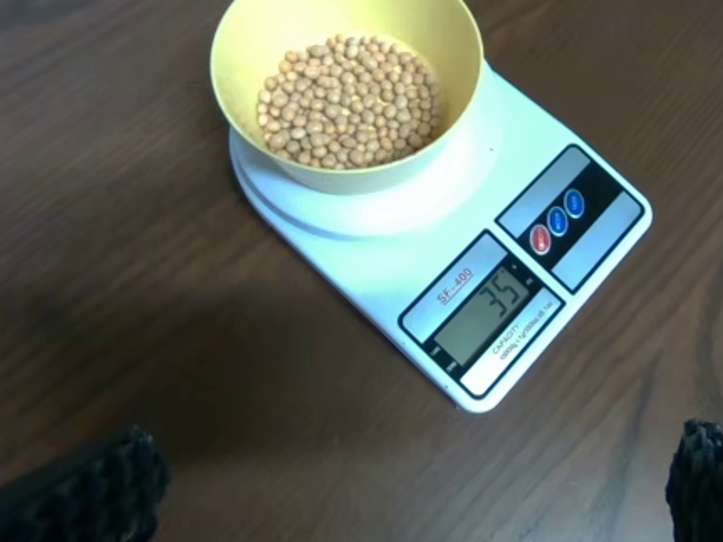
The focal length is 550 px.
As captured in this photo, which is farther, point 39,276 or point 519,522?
point 39,276

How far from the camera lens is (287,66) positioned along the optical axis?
0.286 m

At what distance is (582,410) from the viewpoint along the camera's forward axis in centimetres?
25.8

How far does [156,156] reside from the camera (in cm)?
32.3

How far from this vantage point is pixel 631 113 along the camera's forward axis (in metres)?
0.321

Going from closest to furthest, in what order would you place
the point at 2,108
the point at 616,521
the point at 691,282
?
the point at 616,521
the point at 691,282
the point at 2,108

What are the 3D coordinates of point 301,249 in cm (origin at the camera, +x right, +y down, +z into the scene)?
(-3.0, -1.1, 28.1)

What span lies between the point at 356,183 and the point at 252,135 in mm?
56

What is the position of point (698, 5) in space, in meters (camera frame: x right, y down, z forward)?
(0.233, -0.184, 0.350)

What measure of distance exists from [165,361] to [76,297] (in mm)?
60

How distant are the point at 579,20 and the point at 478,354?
0.245m

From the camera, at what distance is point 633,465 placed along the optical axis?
0.813 ft

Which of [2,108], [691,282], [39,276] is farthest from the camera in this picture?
[2,108]

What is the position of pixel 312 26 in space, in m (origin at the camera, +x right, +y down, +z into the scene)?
(-0.025, -0.127, 0.285)

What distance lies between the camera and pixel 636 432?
25.3cm

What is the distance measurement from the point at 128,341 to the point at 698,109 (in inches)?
13.98

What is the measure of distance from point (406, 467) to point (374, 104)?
0.579ft

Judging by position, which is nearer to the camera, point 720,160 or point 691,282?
point 691,282

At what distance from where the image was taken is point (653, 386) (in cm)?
26.1

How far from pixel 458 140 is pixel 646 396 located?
16.1cm

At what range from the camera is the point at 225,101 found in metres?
0.240

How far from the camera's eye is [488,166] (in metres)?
0.283
